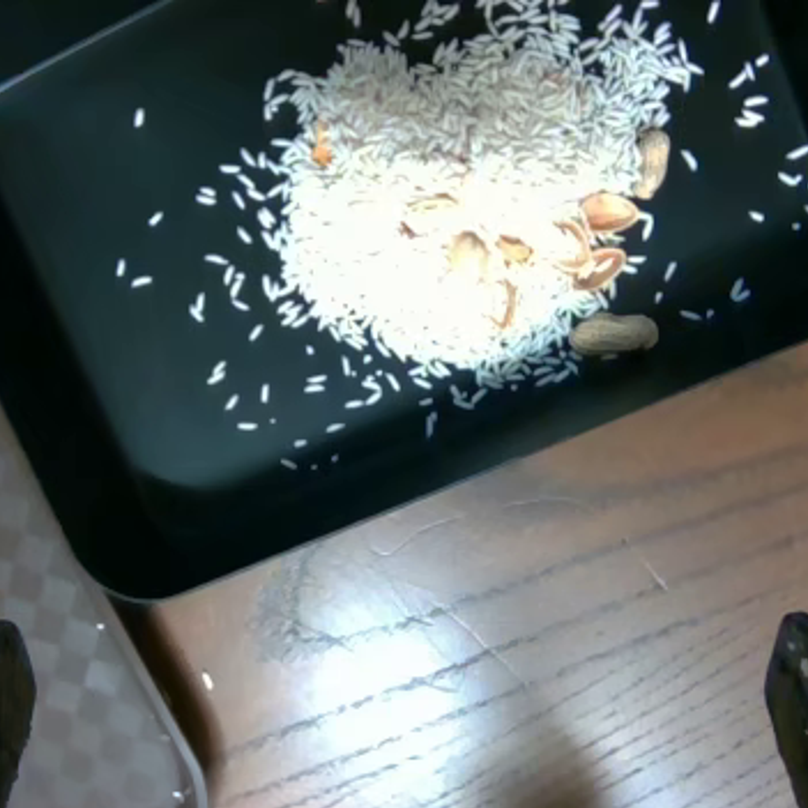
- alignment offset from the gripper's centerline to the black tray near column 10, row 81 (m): left: 0.127, up: 0.069
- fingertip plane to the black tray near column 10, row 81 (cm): 19.9
